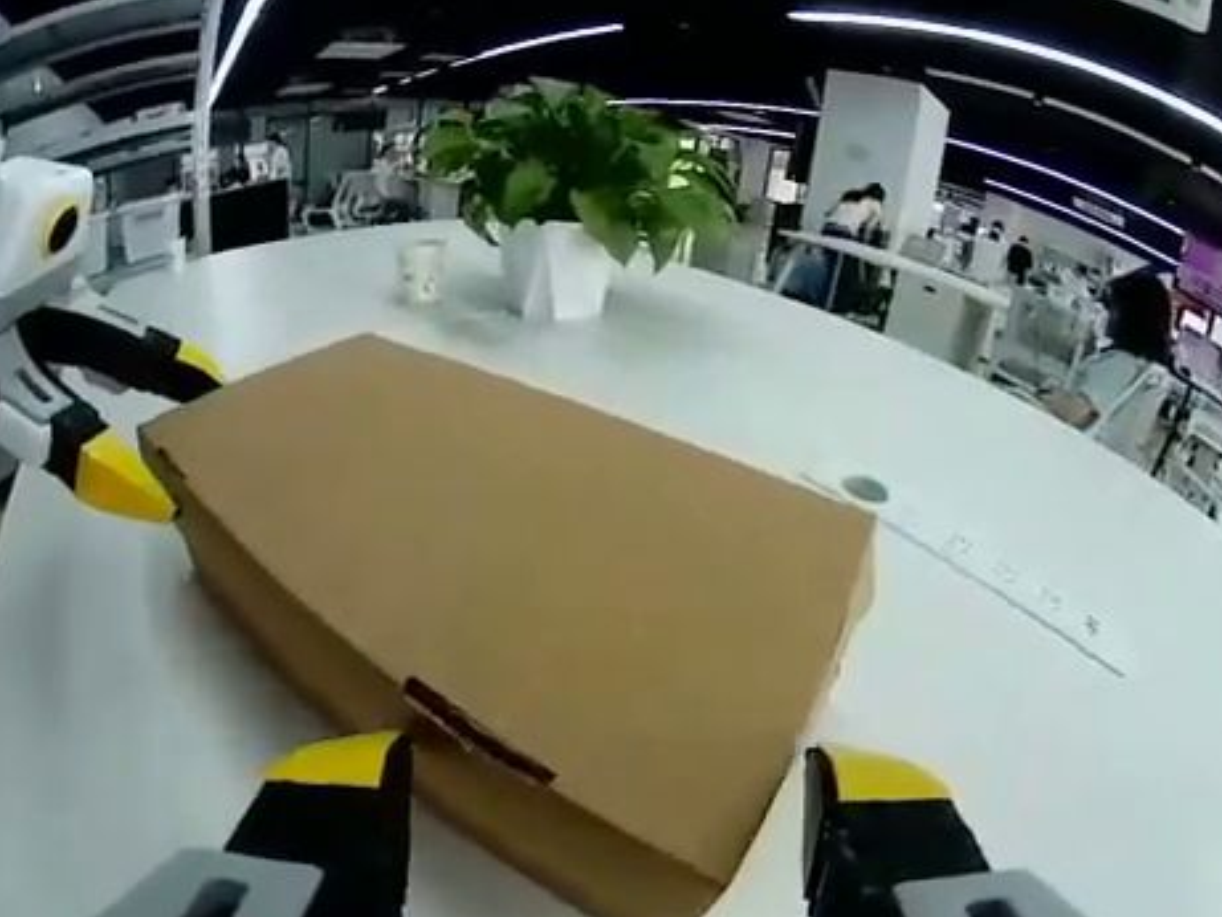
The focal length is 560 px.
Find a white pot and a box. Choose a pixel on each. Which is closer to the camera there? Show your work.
White pot: at (557, 271), depth ≈ 63.6 cm
Box: at (603, 616), depth ≈ 13.3 cm
Compare the depths: 13.3 < 63.6
Closer to the camera: box
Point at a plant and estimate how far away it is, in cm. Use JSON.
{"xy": [550, 152], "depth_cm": 53.8}
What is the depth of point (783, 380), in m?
0.586
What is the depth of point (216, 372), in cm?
24.0
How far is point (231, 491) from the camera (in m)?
0.160
